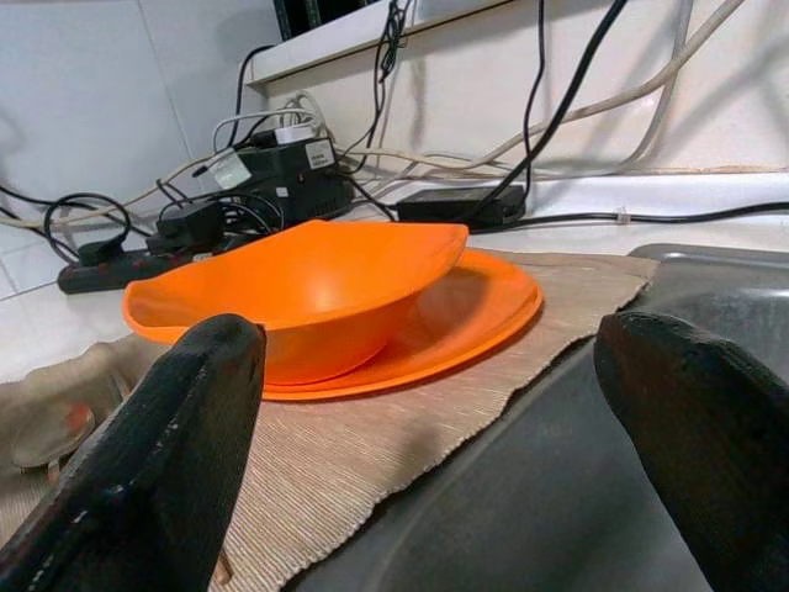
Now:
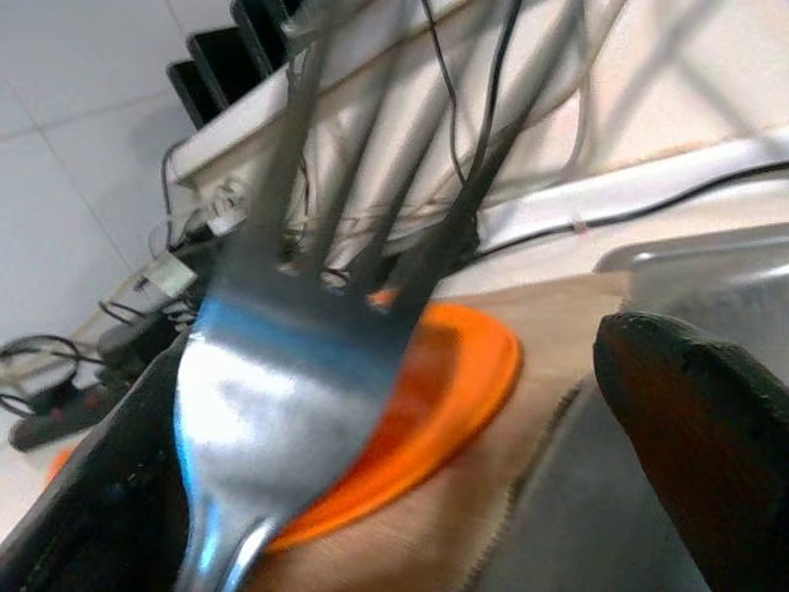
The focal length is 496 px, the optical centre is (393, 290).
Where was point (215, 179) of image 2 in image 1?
[287, 91]
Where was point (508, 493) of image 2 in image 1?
[507, 398]
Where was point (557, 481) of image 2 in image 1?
[547, 406]
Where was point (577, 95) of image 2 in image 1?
[659, 92]
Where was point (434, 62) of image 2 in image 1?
[534, 29]
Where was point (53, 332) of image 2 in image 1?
[110, 195]
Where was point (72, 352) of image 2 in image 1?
[124, 218]
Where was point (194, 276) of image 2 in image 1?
[250, 178]
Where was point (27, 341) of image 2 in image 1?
[85, 197]
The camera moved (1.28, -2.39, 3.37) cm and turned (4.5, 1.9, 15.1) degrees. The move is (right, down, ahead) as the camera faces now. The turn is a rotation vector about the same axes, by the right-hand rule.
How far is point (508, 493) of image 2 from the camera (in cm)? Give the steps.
Match in image 1: (507, 398)
Lens distortion: small
With the camera's turn undone = (507, 398) rotated by (-4.5, -1.9, -15.1) degrees = (521, 406)
Shift in y = 406 - 493 = -87 px
Pixels from centre = 406 - 290 = 116 px
Depth = (focal length * move down - pixels from centre * move ahead) / shift = (496 * (-2.39) - 116 * 3.37) / (-87) = (-1185.44 - 390.92) / (-87) = -1576.36 / (-87) = 18.1 cm
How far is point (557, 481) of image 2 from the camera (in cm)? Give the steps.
Match in image 1: (547, 406)
Lens distortion: small
With the camera's turn undone = (547, 406) rotated by (-4.5, -1.9, -15.1) degrees = (562, 403)
Shift in y = 403 - 481 = -78 px
Pixels from centre = 403 - 290 = 113 px
Depth = (focal length * move down - pixels from centre * move ahead) / shift = (496 * (-2.39) - 113 * 3.37) / (-78) = (-1185.44 - 380.81) / (-78) = -1566.25 / (-78) = 20.1 cm
